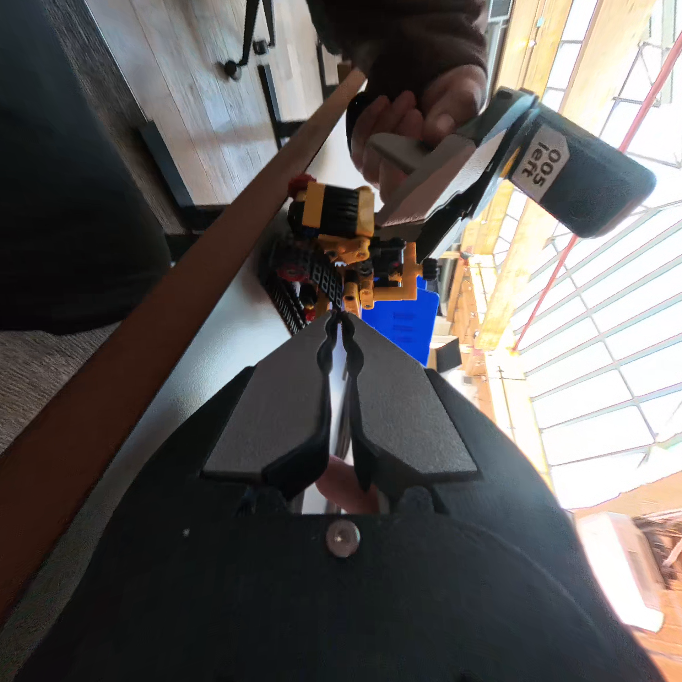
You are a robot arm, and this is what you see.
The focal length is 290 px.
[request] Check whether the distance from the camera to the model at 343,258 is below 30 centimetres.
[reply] Yes.
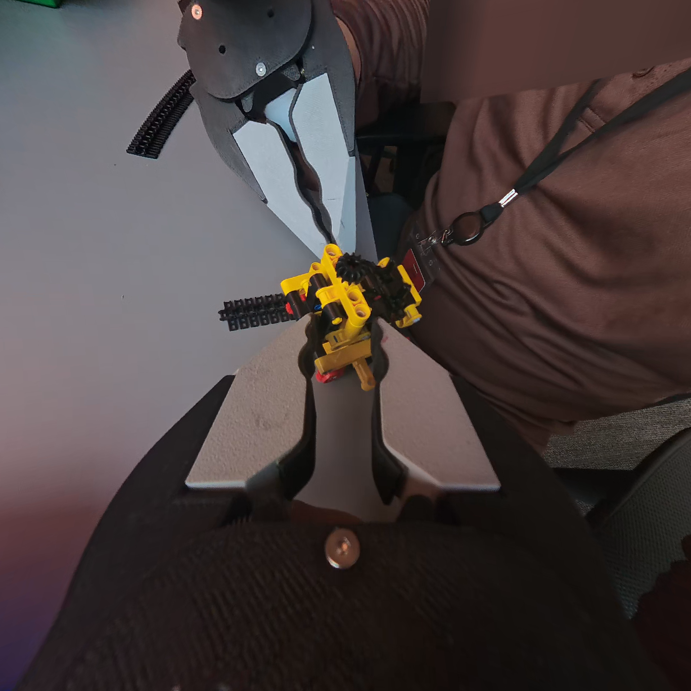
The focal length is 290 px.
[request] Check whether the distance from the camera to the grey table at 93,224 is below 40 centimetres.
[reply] Yes.
